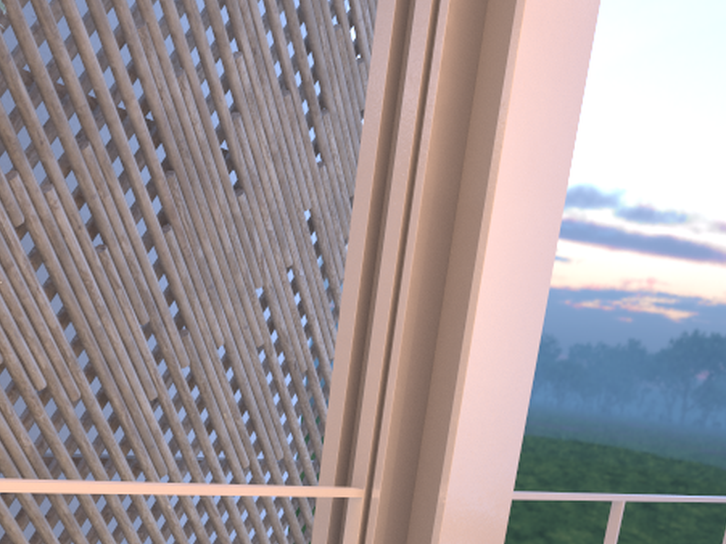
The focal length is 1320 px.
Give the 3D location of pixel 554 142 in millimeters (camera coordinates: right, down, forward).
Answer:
(187, -113, 1514)

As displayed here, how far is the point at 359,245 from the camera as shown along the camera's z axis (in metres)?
1.50

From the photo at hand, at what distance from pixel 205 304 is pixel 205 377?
0.18 m

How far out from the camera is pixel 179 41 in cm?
371

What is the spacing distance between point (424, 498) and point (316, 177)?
9.45 feet

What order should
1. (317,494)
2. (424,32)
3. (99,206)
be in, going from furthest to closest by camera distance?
1. (99,206)
2. (424,32)
3. (317,494)

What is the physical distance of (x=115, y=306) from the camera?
351cm

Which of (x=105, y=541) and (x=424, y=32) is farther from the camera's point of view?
(x=105, y=541)

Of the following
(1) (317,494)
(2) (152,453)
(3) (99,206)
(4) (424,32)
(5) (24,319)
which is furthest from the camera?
(2) (152,453)

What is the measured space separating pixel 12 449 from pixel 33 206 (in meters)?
0.50

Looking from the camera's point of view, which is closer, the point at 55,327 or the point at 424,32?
the point at 424,32

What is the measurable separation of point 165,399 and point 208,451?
0.26 metres

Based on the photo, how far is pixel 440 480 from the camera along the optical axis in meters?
1.49

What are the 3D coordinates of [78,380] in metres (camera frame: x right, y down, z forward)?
(-0.67, 0.23, 3.39)

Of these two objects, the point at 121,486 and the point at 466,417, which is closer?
the point at 121,486

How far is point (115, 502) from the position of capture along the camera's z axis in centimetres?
352

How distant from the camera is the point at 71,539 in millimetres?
3402

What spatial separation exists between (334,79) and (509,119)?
298cm

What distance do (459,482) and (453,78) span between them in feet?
1.20

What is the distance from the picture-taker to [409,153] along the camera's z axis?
148cm

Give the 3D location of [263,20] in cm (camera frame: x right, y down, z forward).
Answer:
(-26, -59, 417)

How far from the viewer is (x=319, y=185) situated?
4.36 m

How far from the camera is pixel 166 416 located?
374 centimetres
